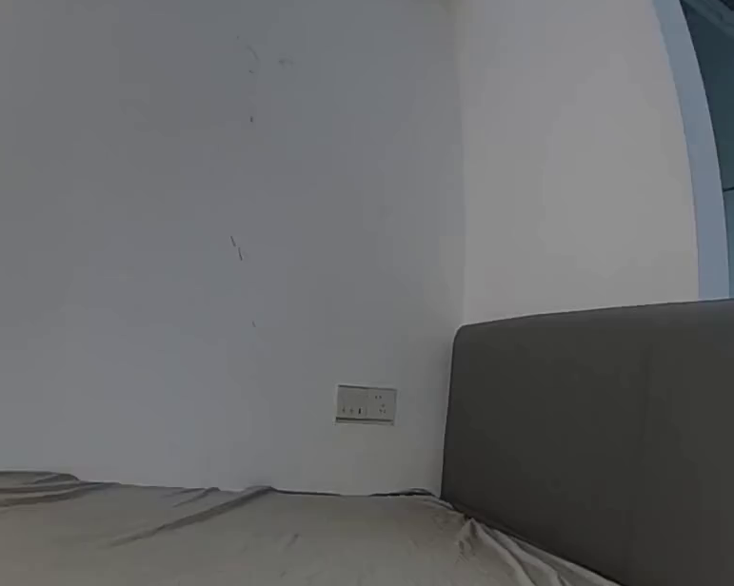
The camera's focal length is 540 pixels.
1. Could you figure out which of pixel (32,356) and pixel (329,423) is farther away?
pixel (329,423)
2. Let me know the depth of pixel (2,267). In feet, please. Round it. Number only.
4
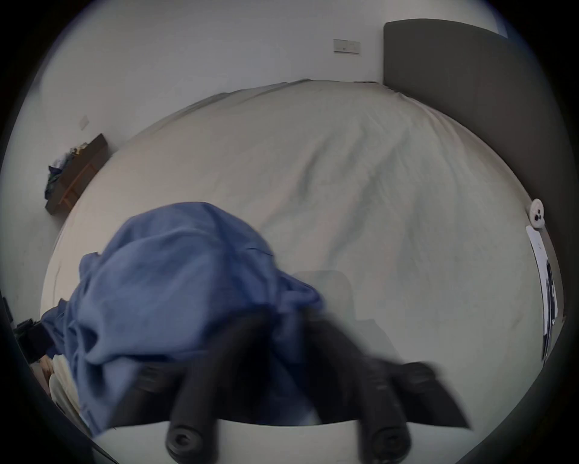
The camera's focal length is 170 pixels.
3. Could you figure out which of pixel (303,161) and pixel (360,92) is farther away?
pixel (360,92)
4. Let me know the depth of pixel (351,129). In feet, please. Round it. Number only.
1
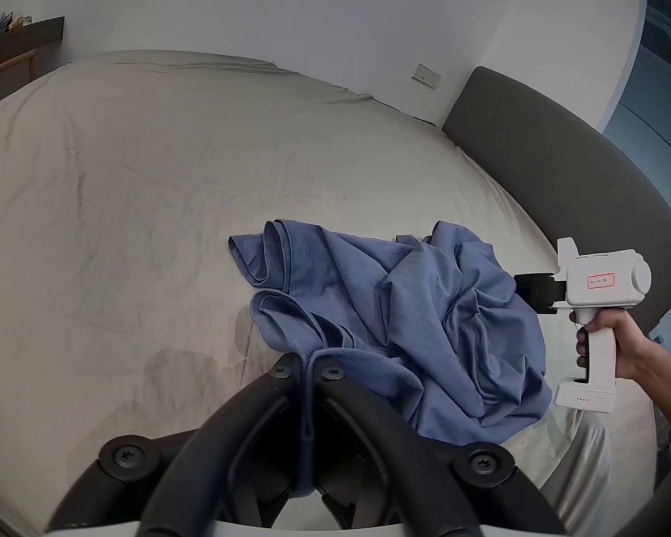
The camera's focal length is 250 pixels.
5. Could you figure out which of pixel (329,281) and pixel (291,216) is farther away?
pixel (291,216)
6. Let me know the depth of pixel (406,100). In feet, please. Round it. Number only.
4
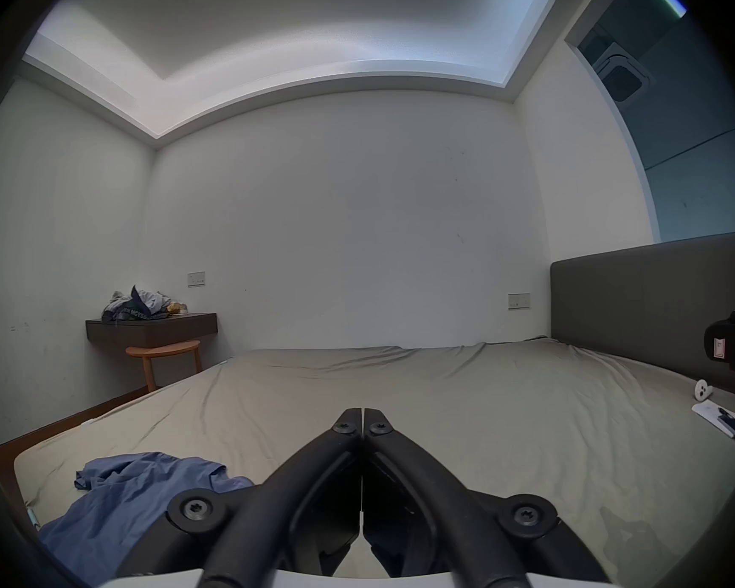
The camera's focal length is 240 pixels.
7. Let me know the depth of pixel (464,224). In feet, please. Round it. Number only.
5
